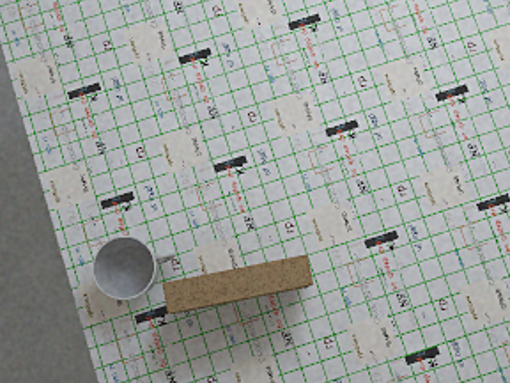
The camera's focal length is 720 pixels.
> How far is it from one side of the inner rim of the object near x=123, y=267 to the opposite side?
3.4 inches
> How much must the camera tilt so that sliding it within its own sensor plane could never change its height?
9°
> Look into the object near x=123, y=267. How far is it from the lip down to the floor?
3.2 inches
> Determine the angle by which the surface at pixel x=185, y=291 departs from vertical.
90°
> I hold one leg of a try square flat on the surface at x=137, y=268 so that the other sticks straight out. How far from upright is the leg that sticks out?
0°
